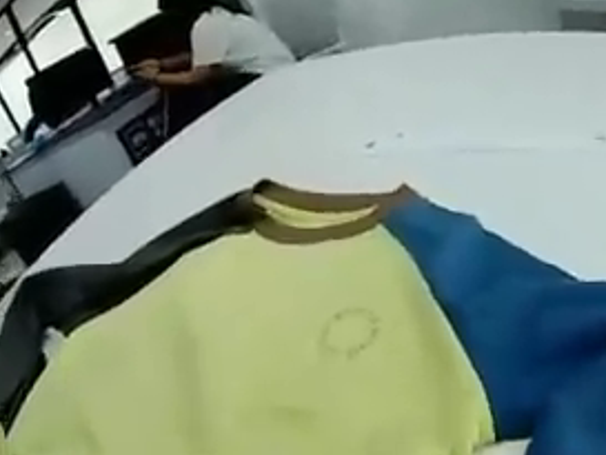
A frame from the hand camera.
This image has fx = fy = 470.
**Find the depth of the surface at (x=163, y=85).
(1) 205 centimetres
(2) 93 centimetres
(3) 449 centimetres**
(1) 205 centimetres

**When you look at this photo, can you tell me which of the two, the surface at (x=180, y=140) or the surface at (x=436, y=25), is positioned farther away from the camera that took it?
(1) the surface at (x=436, y=25)
(2) the surface at (x=180, y=140)**
(1) the surface at (x=436, y=25)

**Depth to the surface at (x=107, y=120), please.
(1) 203 centimetres
(2) 416 centimetres
(3) 852 centimetres**
(1) 203 centimetres

**Estimate the distance between the camera and the surface at (x=356, y=165).
(1) 23 centimetres
(2) 46 centimetres**
(2) 46 centimetres

**the depth at the surface at (x=187, y=309)?
(1) 33 centimetres
(2) 72 centimetres**
(1) 33 centimetres

**Range to the surface at (x=132, y=132)?
(1) 390 centimetres
(2) 213 centimetres
(3) 1308 centimetres
(4) 715 centimetres**
(2) 213 centimetres

**how far the surface at (x=163, y=85) from the surface at (x=436, y=25)
(1) 77 centimetres
(2) 145 centimetres**
(2) 145 centimetres

